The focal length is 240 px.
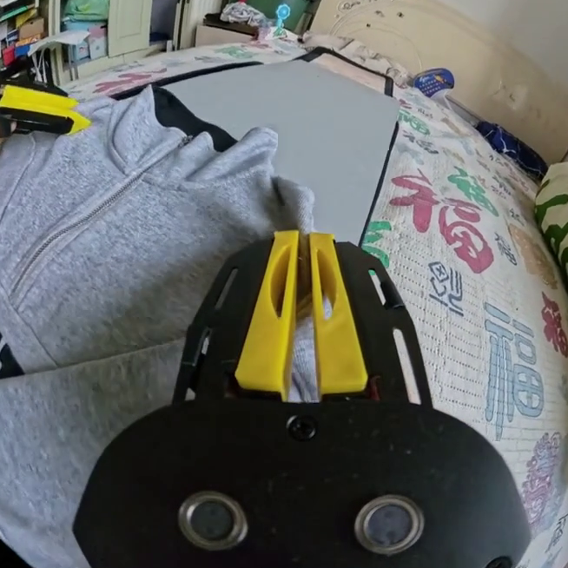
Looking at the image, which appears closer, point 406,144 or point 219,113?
point 219,113

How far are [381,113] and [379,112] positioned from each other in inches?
0.43

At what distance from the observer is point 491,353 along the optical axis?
27.6cm

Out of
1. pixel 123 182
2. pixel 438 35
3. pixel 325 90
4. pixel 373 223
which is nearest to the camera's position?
pixel 123 182

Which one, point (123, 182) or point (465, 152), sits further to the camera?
point (465, 152)

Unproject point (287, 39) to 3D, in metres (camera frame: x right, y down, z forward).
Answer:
(-0.018, -1.689, 1.149)

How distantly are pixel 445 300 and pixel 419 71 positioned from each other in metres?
2.08

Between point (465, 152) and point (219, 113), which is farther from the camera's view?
point (465, 152)

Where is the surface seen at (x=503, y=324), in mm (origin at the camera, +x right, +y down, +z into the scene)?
(361, 87, 308)

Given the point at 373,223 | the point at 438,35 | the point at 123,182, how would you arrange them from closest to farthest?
the point at 123,182
the point at 373,223
the point at 438,35

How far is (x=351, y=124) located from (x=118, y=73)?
0.78 meters

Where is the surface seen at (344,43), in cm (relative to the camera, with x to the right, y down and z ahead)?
(40.6, -168.1, 114.2)

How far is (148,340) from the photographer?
19.5 cm

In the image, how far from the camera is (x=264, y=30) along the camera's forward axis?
1.08 m

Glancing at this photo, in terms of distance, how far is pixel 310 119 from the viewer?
0.48 metres

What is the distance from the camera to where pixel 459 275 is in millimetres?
333

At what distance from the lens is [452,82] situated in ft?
3.73

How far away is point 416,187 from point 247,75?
2.052 feet

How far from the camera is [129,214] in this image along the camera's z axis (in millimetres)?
245

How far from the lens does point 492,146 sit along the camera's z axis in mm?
1024

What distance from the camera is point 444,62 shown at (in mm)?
1092

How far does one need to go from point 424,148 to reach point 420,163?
6.14 inches

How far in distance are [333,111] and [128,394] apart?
715 millimetres
